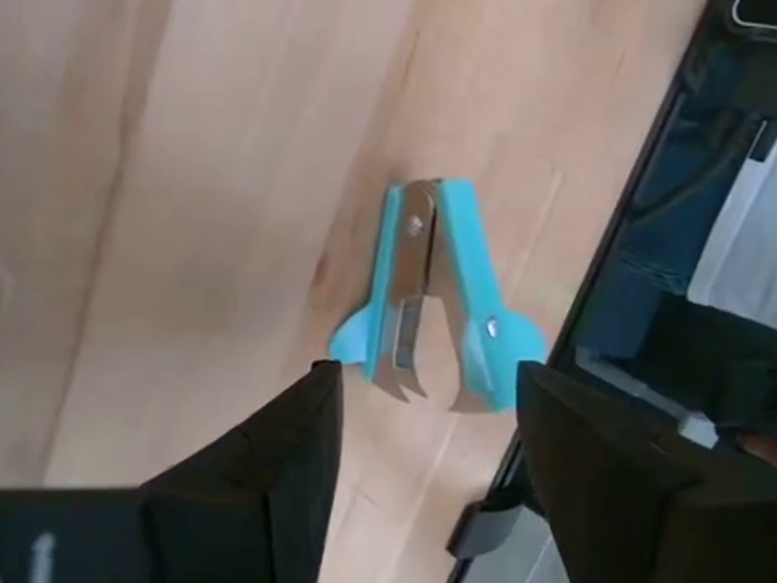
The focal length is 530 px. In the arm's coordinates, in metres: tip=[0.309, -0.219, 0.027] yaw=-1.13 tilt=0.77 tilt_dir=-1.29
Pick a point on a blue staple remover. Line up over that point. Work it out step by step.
Blue staple remover: at (471, 265)
Where the gripper would land: (336, 333)
Offset right in the picture ~ 0.015 m
Offset up in the picture ~ 0.022 m
Picture right, in the arm's axes = (cos(yaw), sin(yaw)) = (cos(-1.13), sin(-1.13)) = (0.427, -0.904)
Picture up, in the arm's axes = (-sin(yaw), cos(yaw)) = (0.904, 0.427)
Move = offset right * picture right + offset up * picture up = 0.015 * (0.427, -0.904) + 0.022 * (0.904, 0.427) = (0.026, -0.004) m
Goal = tip + move = (0.309, -0.219) + (0.026, -0.004) = (0.335, -0.223) m
Length of the move = sqrt(0.026**2 + (-0.004)**2) = 0.026 m
Lined up to begin with (within 0.02 m)? 0.026 >= 0.02, so no
